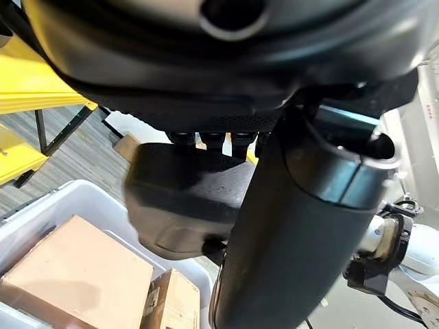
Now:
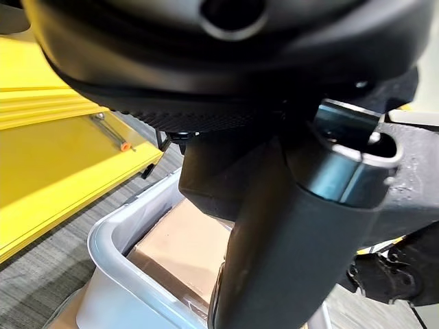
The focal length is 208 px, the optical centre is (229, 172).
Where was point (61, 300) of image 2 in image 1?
out of view
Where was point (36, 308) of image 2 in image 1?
out of view
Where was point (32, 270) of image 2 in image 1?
out of view
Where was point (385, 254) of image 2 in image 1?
hidden
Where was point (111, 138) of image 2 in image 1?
out of view
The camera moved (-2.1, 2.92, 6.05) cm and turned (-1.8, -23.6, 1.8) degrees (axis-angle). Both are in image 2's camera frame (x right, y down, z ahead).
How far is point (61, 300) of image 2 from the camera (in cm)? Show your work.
In image 1: out of view, so can't triangulate
Depth: about 50.9 cm
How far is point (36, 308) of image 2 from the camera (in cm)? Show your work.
In image 1: out of view, so can't triangulate
Depth: about 47.0 cm
